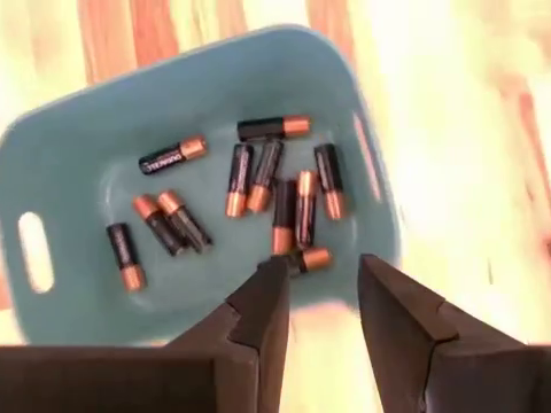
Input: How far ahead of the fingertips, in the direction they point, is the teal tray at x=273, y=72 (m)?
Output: Around 0.132 m to go.
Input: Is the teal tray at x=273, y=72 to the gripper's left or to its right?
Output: The teal tray at x=273, y=72? left.
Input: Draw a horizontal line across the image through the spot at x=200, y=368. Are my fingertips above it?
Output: Yes.
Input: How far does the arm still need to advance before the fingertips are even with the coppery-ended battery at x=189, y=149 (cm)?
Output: Close to 15.7 cm.
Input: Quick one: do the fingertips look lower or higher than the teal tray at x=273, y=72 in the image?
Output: The fingertips are lower in the image.
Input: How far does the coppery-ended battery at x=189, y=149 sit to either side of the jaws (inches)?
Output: Looks like 3.0 in left.
